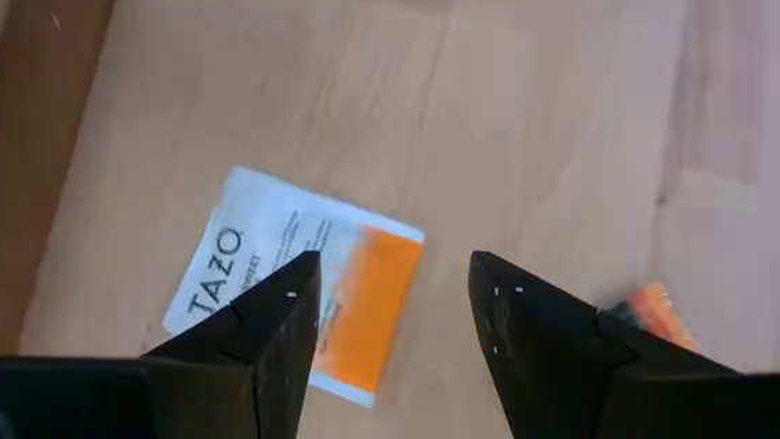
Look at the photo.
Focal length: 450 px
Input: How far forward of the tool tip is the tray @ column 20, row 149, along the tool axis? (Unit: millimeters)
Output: Approx. 58 mm.
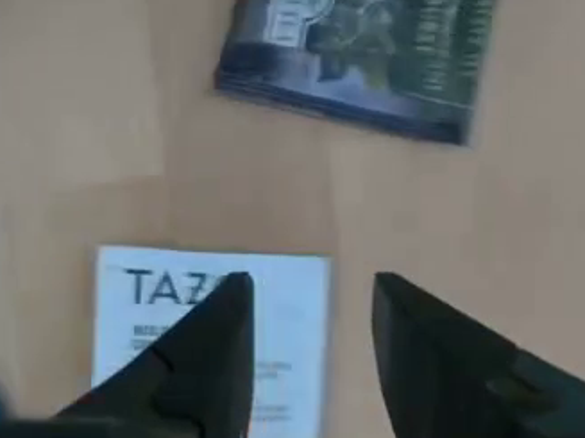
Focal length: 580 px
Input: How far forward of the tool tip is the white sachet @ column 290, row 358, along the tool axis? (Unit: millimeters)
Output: Approx. 51 mm.
